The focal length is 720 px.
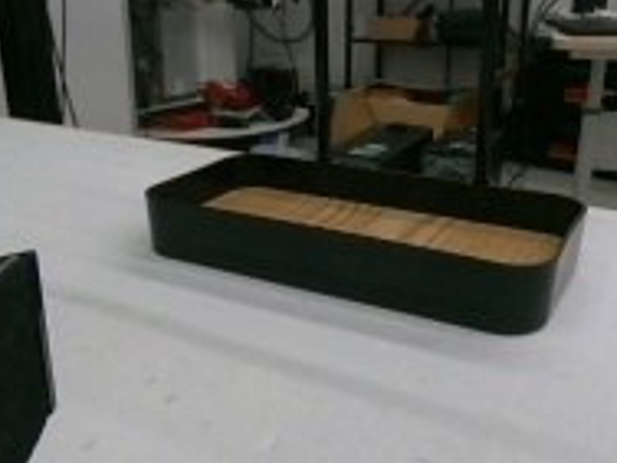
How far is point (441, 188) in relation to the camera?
373 mm

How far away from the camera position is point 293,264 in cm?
31.3

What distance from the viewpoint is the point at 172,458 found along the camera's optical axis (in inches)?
8.16

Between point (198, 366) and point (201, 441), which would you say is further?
point (198, 366)

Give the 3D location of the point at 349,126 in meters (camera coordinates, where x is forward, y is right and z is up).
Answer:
(2.697, 0.152, 0.392)

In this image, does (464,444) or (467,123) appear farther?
(467,123)

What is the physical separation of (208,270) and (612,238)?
208 millimetres

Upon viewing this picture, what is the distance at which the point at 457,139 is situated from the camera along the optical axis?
1.874m

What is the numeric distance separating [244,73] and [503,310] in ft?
11.056

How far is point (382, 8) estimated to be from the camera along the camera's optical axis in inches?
131.12

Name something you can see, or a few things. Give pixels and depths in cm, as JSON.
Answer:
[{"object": "tray", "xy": [365, 247], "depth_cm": 29.3}]

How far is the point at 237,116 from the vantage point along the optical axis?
3.050 meters

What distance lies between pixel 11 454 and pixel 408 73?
3.240 metres

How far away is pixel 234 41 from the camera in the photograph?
3.326m

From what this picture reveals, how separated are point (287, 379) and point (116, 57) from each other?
2511 millimetres

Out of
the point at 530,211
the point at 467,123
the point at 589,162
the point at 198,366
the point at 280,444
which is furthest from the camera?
the point at 467,123

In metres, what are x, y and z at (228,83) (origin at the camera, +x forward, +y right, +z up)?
(3.304, -0.372, 0.679)

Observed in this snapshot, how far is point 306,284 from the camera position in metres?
0.314
